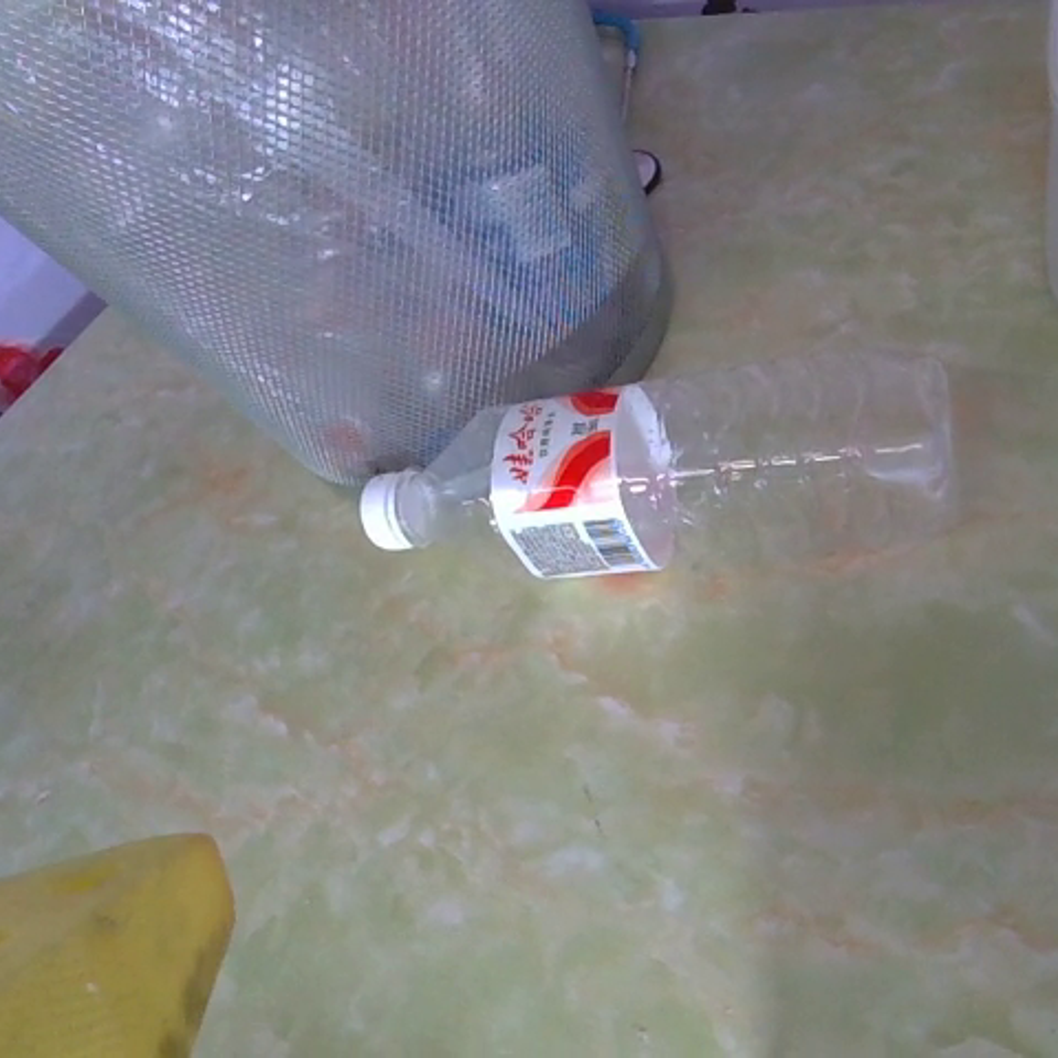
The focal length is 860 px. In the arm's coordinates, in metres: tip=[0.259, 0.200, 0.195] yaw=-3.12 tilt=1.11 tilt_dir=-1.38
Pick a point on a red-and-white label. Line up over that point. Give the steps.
Red-and-white label: at (558, 512)
Spot straight below the gripper: (869, 1047)
Gap right in the picture ≈ -0.073 m
Gap up in the picture ≈ 0.160 m
Picture right, in the arm's axes = (cos(yaw), sin(yaw)) = (cos(-3.12), sin(-3.12)) = (-1.000, -0.022)
Picture up, in the arm's axes = (-sin(yaw), cos(yaw)) = (0.022, -1.000)
Move = gap right × picture right + gap up × picture up = -0.073 × (-1.000, -0.022) + 0.160 × (0.022, -1.000) = (0.077, -0.158) m
New position = tip + move = (0.259, 0.200) + (0.077, -0.158) = (0.336, 0.042) m
Length of the move = √(0.077² + (-0.158)²) = 0.176 m
Lined up before moving (within 0.02 m)? 0.176 ≥ 0.02, so no
